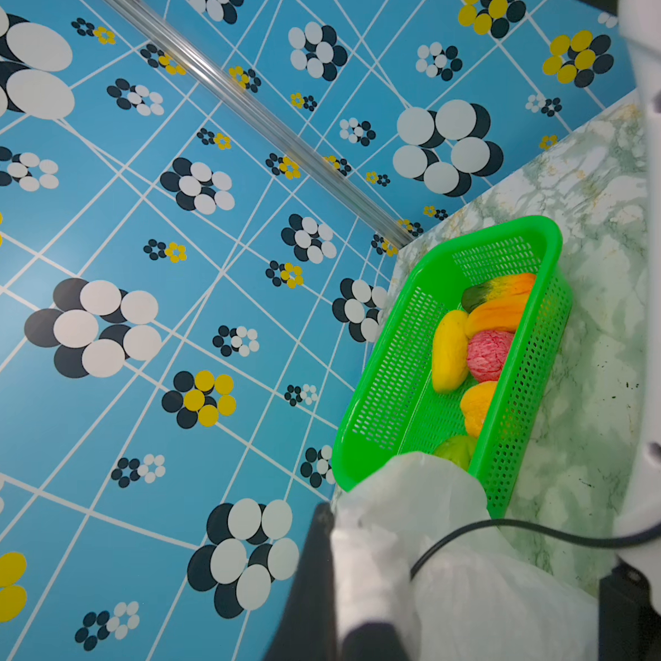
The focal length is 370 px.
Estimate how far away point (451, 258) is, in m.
0.590
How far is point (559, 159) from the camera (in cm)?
61.8
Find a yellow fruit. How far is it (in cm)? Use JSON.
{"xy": [449, 341], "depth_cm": 52.4}
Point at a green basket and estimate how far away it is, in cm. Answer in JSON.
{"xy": [400, 418], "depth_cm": 58.2}
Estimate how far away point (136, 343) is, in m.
0.599
